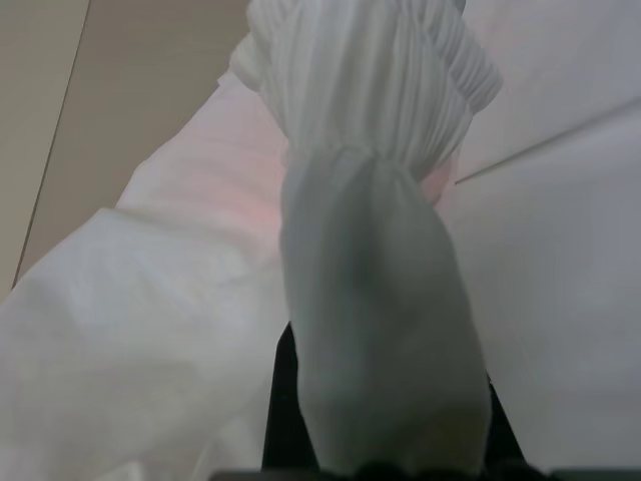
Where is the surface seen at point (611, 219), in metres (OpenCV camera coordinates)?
(0.094, -0.007, 0.125)

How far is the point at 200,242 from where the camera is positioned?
0.499ft

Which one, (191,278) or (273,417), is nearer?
(273,417)

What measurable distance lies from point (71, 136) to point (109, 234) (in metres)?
0.104

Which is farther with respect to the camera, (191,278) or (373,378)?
(191,278)

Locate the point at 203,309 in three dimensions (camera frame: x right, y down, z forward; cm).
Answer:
(-4.0, 2.4, 13.9)

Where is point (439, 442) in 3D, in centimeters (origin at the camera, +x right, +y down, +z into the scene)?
(2.2, 3.6, 6.9)

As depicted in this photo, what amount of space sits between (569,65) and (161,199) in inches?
6.65

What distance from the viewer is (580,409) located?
0.341ft

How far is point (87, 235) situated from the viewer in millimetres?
160

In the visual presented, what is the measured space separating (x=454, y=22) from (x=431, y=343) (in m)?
0.066

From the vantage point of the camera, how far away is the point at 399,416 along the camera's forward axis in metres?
0.072

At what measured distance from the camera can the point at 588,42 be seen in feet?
0.483

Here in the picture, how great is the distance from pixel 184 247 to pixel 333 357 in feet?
0.314

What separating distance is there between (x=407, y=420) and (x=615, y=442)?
0.226ft

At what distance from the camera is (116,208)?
0.170m

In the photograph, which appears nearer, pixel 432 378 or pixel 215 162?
pixel 432 378

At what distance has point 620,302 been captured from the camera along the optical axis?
0.377 ft

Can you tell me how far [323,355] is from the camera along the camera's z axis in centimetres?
7.7

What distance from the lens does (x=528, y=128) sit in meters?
0.142

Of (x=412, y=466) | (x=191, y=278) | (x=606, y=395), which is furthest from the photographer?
(x=191, y=278)

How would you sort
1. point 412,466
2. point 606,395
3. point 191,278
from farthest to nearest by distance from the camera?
point 191,278, point 606,395, point 412,466

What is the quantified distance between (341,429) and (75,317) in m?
0.118
